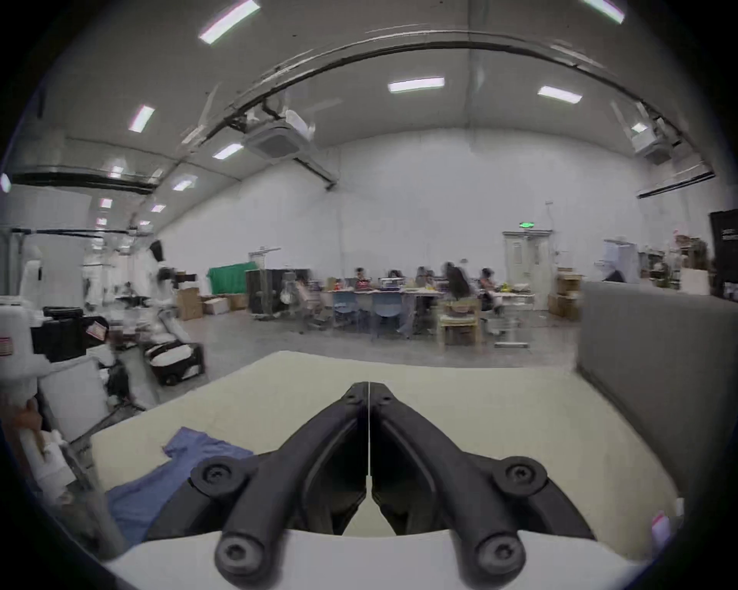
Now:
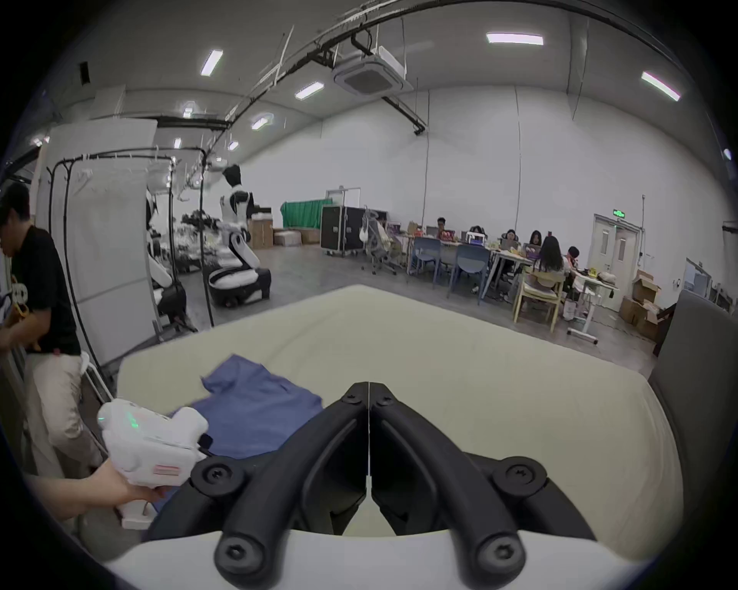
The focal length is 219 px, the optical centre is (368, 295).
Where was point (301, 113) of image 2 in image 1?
[221, 174]
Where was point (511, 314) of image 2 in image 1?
[435, 345]
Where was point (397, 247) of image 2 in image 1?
[320, 303]
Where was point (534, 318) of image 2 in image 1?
[463, 341]
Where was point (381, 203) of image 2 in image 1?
[302, 261]
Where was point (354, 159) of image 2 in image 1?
[273, 220]
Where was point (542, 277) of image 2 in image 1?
[455, 305]
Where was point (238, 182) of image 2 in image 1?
[162, 259]
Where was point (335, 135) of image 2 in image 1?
[254, 197]
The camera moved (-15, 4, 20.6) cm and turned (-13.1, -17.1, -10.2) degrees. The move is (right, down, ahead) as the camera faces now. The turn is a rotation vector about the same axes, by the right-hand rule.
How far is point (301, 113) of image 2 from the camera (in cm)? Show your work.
In image 1: (221, 174)
Lens distortion: too large to triangulate
Depth ≈ 638.4 cm
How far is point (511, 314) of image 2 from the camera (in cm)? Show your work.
In image 1: (435, 345)
Lens distortion: too large to triangulate
Depth ≈ 258.8 cm
